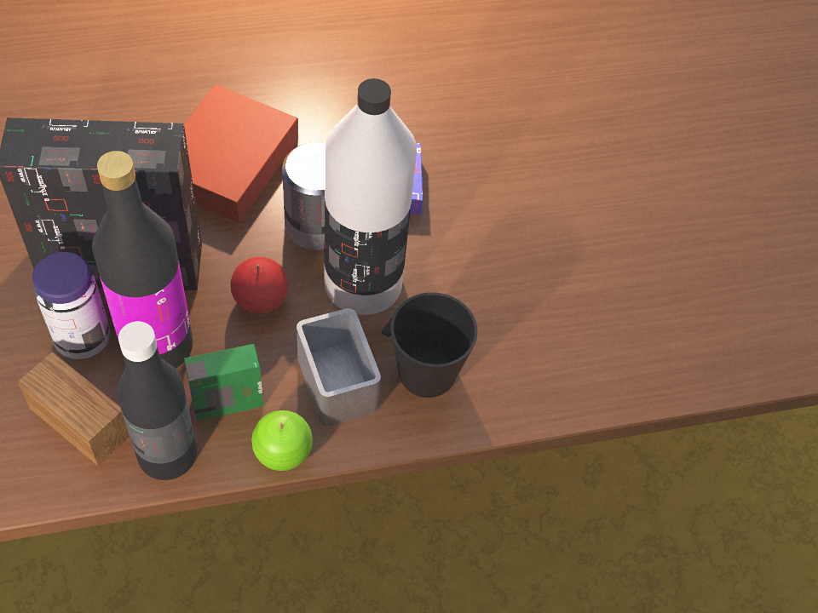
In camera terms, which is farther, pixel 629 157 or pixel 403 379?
pixel 629 157

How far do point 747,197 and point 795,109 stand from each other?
17.1cm

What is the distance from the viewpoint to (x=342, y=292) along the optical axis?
1.240 meters

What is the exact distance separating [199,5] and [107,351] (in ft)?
1.743

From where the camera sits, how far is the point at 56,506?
3.687 feet

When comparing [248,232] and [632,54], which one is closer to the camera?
[248,232]

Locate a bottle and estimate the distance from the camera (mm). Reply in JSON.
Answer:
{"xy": [154, 406], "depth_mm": 1023}

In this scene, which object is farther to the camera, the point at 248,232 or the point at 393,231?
the point at 248,232

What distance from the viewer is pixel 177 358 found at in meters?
1.203

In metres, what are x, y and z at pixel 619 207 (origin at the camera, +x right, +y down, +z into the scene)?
(0.252, -0.119, 1.371)

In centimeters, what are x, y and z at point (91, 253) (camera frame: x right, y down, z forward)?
(-33.5, -5.6, 120.5)

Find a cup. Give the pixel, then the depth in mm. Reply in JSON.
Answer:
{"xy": [432, 341], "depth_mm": 1235}

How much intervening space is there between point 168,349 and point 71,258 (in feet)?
0.440

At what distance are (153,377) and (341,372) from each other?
266 mm

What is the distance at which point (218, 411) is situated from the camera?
117.8 centimetres

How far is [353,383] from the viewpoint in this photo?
121.6 cm

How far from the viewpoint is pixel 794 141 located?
1.447 m

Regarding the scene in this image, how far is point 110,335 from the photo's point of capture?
123.1 centimetres

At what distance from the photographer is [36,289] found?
111.9 centimetres
